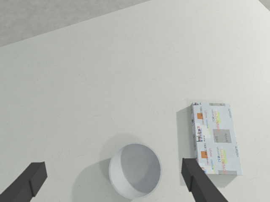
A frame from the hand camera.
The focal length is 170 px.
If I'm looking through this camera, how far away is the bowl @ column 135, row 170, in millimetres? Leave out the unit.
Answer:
359
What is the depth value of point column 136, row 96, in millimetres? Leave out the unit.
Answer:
429
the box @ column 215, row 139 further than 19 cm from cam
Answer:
Yes.
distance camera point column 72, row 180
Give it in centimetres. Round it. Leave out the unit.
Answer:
36
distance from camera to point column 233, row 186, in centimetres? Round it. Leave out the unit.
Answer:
35
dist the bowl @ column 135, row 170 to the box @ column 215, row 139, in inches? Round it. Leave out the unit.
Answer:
7
